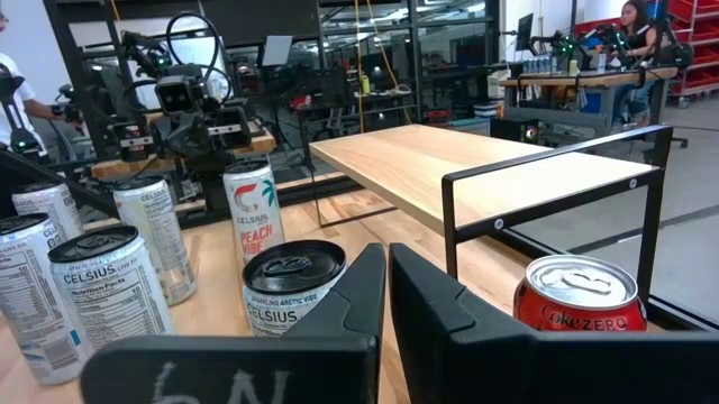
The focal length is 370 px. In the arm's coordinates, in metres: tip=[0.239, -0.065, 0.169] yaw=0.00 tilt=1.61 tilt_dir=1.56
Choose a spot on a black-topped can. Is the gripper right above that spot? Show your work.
Black-topped can: pixel (103, 271)
Where the gripper would land: (403, 387)
Error right in the picture: about -0.183 m
Error up in the picture: about 0.113 m
Picture right, in the arm's axes = (cos(yaw), sin(yaw)) = (cos(0.00), sin(0.00)) = (1.000, 0.000)
Picture up, in the arm's axes = (-sin(yaw), cos(yaw)) = (0.000, 1.000)
Move = error right * picture right + error up * picture up = -0.183 * (1.000, 0.000) + 0.113 * (0.000, 1.000) = (-0.183, 0.113) m
New position = tip + move = (0.239, -0.065) + (-0.183, 0.113) = (0.056, 0.048) m
Length of the move = sqrt((-0.183)^2 + 0.113^2) = 0.215 m
Lined up (within 0.02 m)? 0.215 >= 0.02, so no
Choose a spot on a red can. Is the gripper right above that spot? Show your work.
Red can: pixel (575, 293)
Where the gripper would land: (403, 387)
Error right in the picture: about 0.101 m
Error up in the picture: about 0.073 m
Picture right, in the arm's axes = (cos(yaw), sin(yaw)) = (cos(0.00), sin(0.00)) = (1.000, 0.000)
Picture up, in the arm's axes = (-sin(yaw), cos(yaw)) = (0.000, 1.000)
Move = error right * picture right + error up * picture up = 0.101 * (1.000, 0.000) + 0.073 * (0.000, 1.000) = (0.101, 0.073) m
New position = tip + move = (0.239, -0.065) + (0.101, 0.073) = (0.340, 0.008) m
Length of the move = sqrt(0.101^2 + 0.073^2) = 0.125 m
Lined up (within 0.02 m)? 0.125 >= 0.02, so no
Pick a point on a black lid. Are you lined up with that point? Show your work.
Black lid: pixel (101, 241)
Where the gripper would land: (403, 387)
Error right in the picture: about -0.194 m
Error up in the picture: about 0.132 m
Picture right, in the arm's axes = (cos(yaw), sin(yaw)) = (cos(0.00), sin(0.00)) = (1.000, 0.000)
Picture up, in the arm's axes = (-sin(yaw), cos(yaw)) = (0.000, 1.000)
Move = error right * picture right + error up * picture up = -0.194 * (1.000, 0.000) + 0.132 * (0.000, 1.000) = (-0.194, 0.132) m
New position = tip + move = (0.239, -0.065) + (-0.194, 0.132) = (0.045, 0.067) m
Length of the move = sqrt((-0.194)^2 + 0.132^2) = 0.235 m
Lined up (within 0.02 m)? 0.235 >= 0.02, so no
